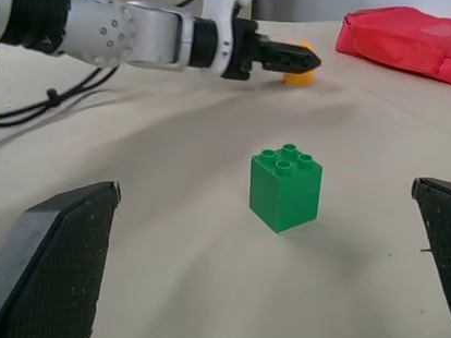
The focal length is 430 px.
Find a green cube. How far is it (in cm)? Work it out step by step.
Position in the image: (287, 186)
Edges: (286, 144), (286, 229)
Span in pixels = 229 - 144 = 85 px
Actual span ~ 5.1 cm
Distance from the camera = focal length * actual span / span in pixels = 430 * 5.1 / 85 = 25.8 cm
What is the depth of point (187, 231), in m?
0.254
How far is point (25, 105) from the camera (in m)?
0.405
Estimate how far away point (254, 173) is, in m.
0.264
